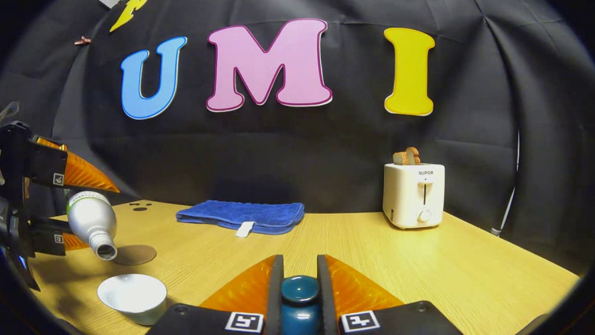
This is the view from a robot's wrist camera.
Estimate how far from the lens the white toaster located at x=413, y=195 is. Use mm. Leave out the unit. 427
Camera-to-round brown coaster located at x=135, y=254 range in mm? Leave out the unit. 299
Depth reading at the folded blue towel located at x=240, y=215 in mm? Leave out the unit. 587
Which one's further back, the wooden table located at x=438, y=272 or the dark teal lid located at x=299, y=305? wooden table
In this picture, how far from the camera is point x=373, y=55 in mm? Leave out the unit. 513
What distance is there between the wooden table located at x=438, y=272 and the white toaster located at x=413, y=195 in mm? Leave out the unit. 220
